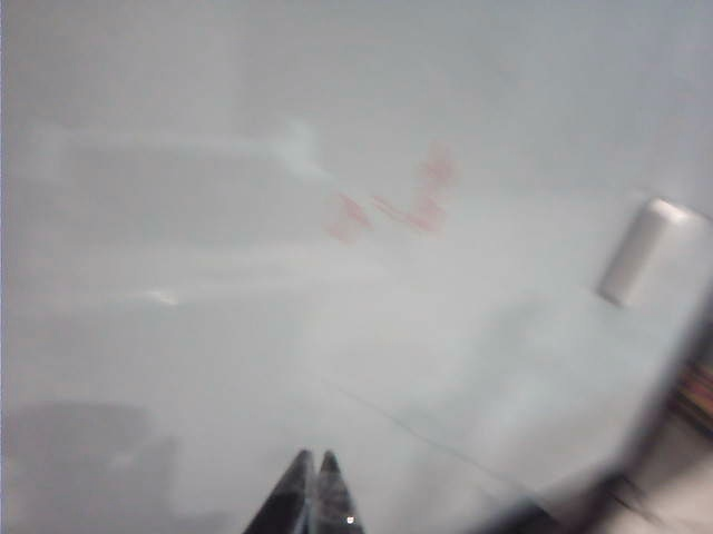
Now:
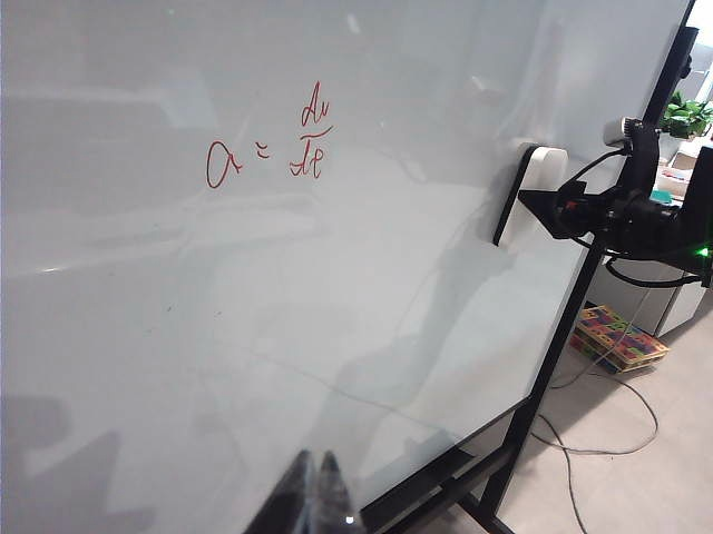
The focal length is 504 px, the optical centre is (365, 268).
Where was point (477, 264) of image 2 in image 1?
[582, 316]
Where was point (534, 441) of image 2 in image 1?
[612, 502]
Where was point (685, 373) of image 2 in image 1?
out of view
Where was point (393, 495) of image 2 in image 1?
out of view
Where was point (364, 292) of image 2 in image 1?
[466, 334]
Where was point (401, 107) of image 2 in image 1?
[528, 160]
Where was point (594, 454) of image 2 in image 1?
[678, 522]
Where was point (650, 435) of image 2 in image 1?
out of view
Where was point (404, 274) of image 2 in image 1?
[508, 320]
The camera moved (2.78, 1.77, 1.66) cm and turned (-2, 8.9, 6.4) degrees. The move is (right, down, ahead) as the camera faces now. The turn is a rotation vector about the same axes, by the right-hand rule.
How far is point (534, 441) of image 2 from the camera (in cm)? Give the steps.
Same point in image 1: (612, 502)
Lens distortion: small
Corrected for the turn = (612, 502) rotated by (2, -8.9, -6.4) degrees = (540, 445)
Parallax in x = 540 - 534 = 6 px, too small to triangulate
Estimated depth ~ 156.5 cm
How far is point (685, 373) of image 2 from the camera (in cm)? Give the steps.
Same point in image 1: out of view, so can't triangulate
Estimated depth ~ 208.7 cm
